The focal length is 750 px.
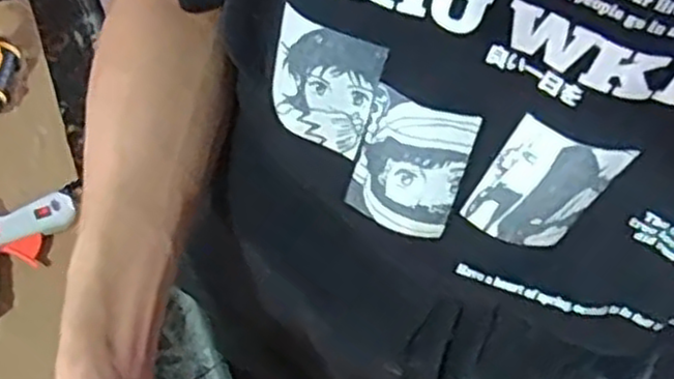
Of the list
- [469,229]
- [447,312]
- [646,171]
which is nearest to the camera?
[646,171]

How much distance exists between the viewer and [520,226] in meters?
0.348

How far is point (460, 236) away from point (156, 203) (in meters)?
0.153

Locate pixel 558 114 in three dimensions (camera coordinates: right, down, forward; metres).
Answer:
(0.079, -0.028, 0.304)

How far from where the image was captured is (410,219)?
362 millimetres

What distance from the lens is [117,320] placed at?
0.359 metres

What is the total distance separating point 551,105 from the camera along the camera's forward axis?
304mm

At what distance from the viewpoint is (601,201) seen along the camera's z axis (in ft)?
1.120

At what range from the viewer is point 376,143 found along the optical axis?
1.160ft

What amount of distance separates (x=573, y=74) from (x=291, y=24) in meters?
0.116

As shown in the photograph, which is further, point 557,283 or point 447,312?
point 447,312

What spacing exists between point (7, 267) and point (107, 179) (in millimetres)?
323

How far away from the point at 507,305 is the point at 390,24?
14.6 centimetres

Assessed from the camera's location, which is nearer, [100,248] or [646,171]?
[646,171]

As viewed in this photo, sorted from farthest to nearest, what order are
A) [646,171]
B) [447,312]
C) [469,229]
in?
[447,312]
[469,229]
[646,171]

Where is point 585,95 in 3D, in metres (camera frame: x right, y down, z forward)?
(0.085, -0.034, 0.294)

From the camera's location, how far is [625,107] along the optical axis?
296 mm

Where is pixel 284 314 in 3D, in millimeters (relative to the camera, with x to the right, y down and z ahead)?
(-36, 80, 482)

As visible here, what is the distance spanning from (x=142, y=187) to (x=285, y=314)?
14.1 centimetres

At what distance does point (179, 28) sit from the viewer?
40.9 centimetres

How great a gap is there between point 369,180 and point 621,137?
10.6 centimetres

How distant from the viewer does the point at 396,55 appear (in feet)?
1.063
